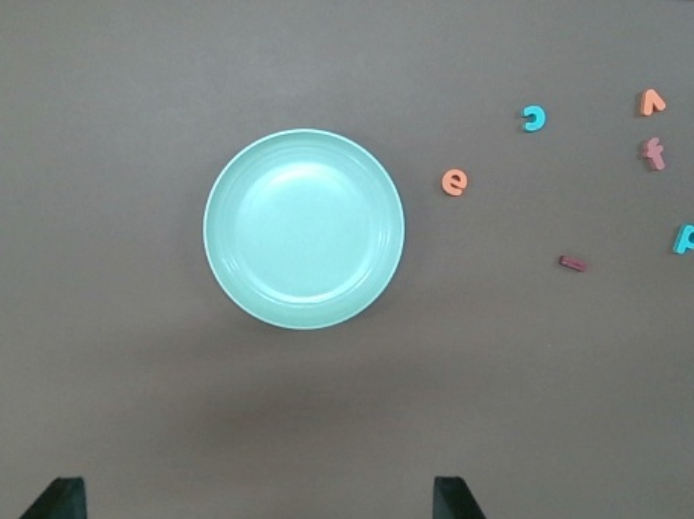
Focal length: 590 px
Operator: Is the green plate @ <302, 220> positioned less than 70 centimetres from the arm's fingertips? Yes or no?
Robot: yes
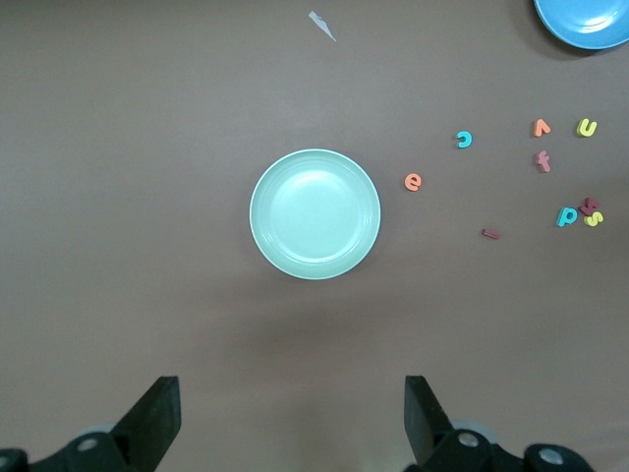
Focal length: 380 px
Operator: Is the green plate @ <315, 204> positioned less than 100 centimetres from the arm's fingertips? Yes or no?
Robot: yes
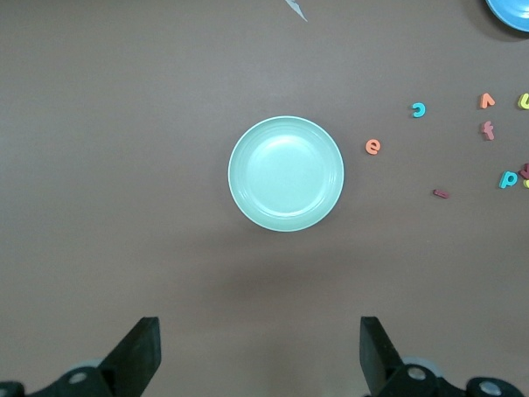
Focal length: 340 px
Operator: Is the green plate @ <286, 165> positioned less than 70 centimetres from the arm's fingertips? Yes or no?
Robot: yes
